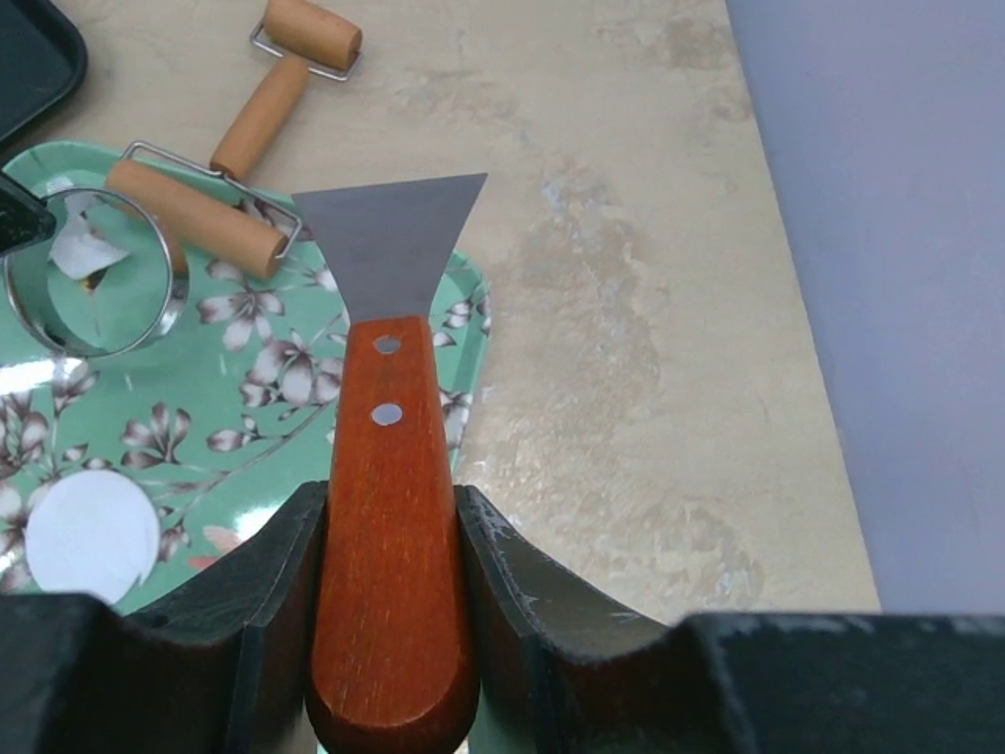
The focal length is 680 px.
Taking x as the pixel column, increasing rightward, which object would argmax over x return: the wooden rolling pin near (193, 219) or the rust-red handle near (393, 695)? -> the rust-red handle
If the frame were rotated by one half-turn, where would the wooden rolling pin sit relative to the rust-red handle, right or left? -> right
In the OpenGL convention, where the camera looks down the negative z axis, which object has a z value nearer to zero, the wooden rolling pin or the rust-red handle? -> the rust-red handle
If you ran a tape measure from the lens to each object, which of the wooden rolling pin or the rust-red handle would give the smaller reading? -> the rust-red handle
